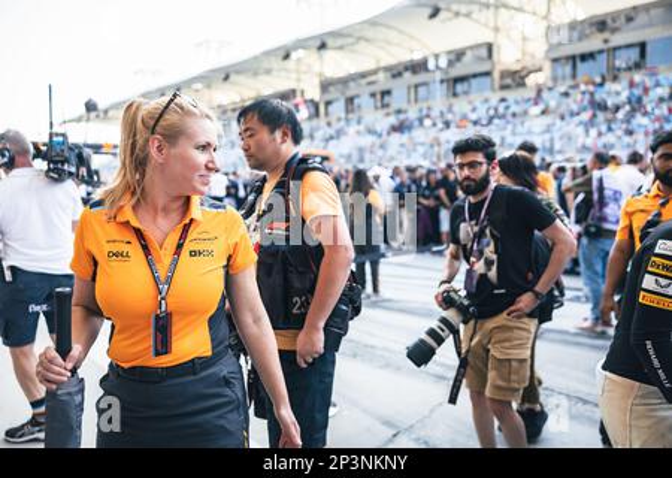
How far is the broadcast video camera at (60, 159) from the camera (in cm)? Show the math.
Opposite edges: (60, 132), (60, 181)
Real size: about 25.9 cm
Size in pixels = 181 - 132 = 49 px
Focal length: about 590 px
Distance = focal length * real size / size in pixels = 590 * 25.9 / 49 = 311.9 cm
